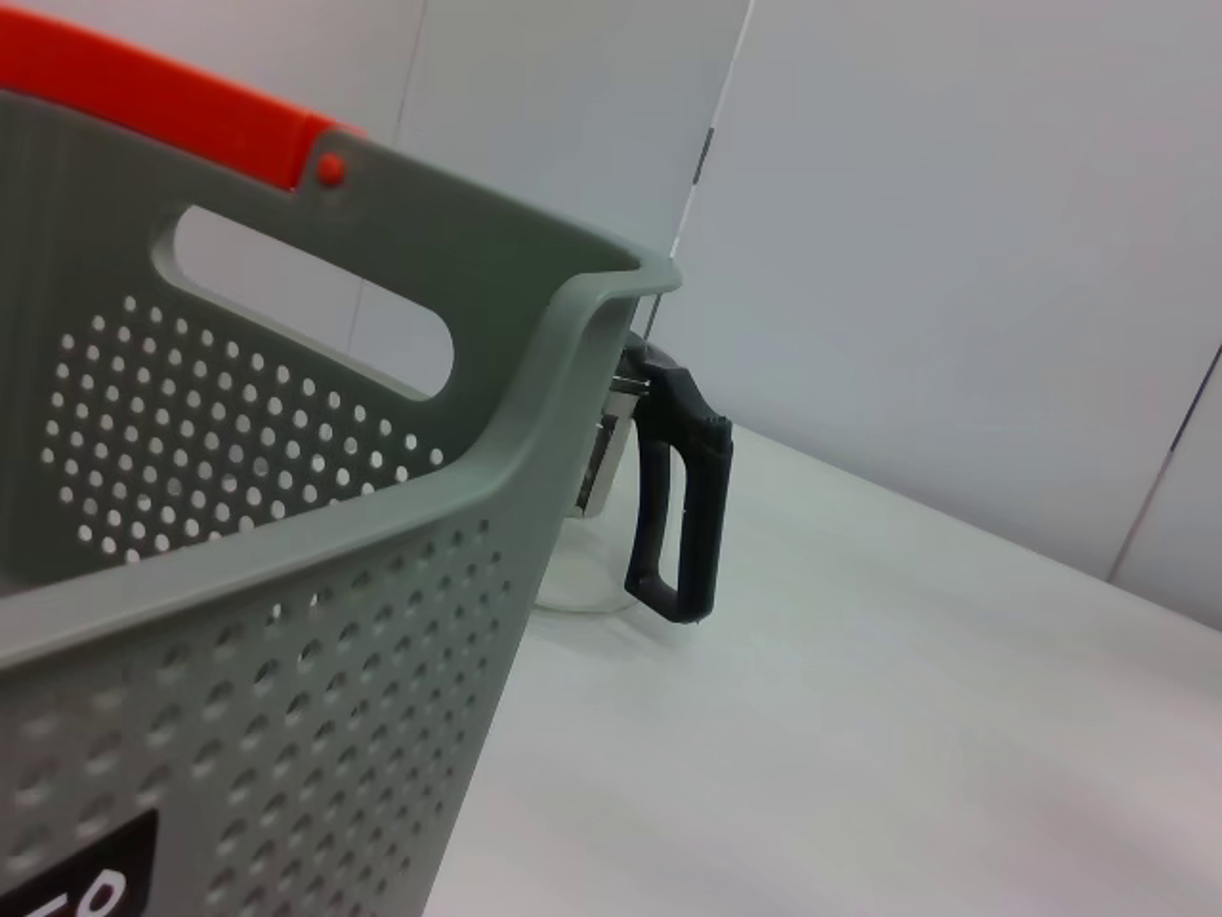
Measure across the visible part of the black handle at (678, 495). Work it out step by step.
Physical size ≈ 10.8 cm
Endpoints: (677, 621), (680, 367)
Size in the image = √((680 - 677)² + (621 - 367)²) = 254 px
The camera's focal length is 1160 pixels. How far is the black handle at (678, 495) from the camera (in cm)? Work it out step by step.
Depth = focal length × physical size / size in the image = 1160 × 10.8 / 254 = 49.3 cm
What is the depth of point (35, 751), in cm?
14.4
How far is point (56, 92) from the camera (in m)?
0.354
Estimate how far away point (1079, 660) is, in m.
0.649
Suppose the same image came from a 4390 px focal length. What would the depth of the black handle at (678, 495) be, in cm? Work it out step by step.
Depth = focal length × physical size / size in the image = 4390 × 10.8 / 254 = 186.7 cm
